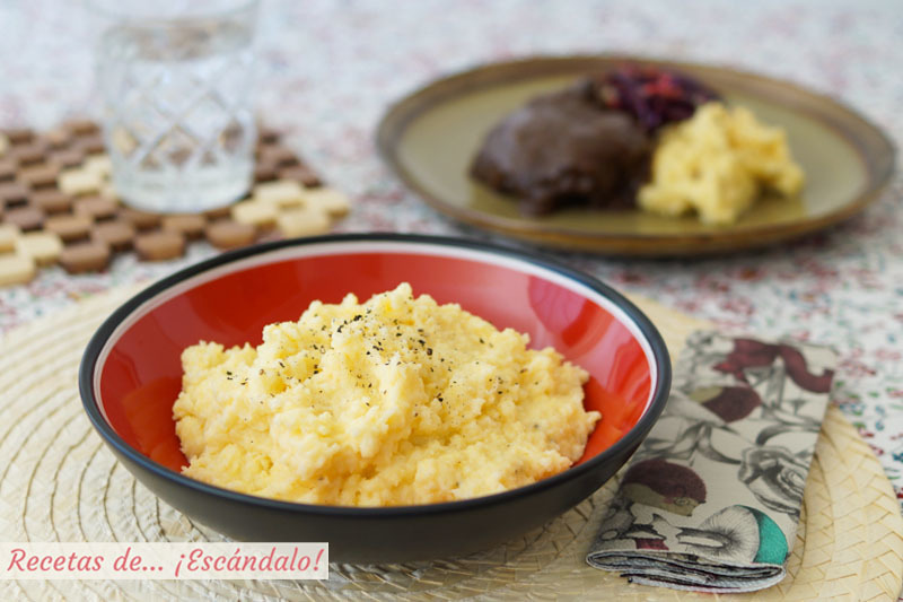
What is the distance between the camera and the folded cloth napkin at (720, 469)?
Answer:
48.4 cm
How wide does the hand have to open to take the folded cloth napkin at (720, 469)?
Answer:
5.7 cm
